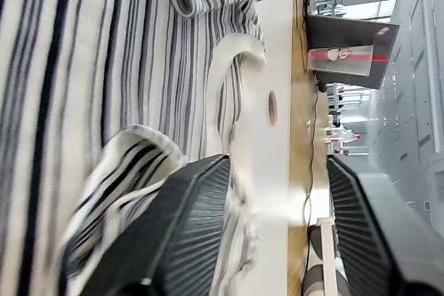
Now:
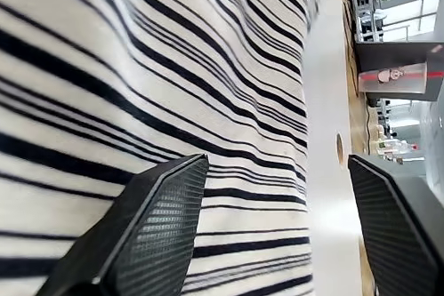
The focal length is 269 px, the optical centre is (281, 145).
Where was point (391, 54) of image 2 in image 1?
[341, 33]
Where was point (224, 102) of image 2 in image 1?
moved
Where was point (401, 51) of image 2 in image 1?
[351, 30]
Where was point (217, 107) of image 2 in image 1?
moved
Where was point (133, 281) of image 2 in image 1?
on the gripper
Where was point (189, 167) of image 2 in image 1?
on the gripper
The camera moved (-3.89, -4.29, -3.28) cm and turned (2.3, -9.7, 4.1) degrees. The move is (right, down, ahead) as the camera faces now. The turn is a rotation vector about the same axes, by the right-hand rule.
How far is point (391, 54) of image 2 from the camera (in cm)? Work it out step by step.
Same point in image 1: (341, 33)
Lens distortion: small
Without the rotation = (341, 33) rotated by (-2.3, 9.7, -4.1) degrees = (381, 34)
Disparity in y = 34 - 54 = -20 px
Pixels from centre = 34 - 145 = -111 px
Depth = (focal length * move down - pixels from centre * move ahead) / disparity = (269 * (-4.29) - (-111) * (-3.28)) / (-20) = (-1154.01 - 364.08) / (-20) = -1518.09 / (-20) = 75.9 cm
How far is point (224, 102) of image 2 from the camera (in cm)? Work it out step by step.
Same point in image 1: it moved, so can't triangulate
Depth: about 13.5 cm
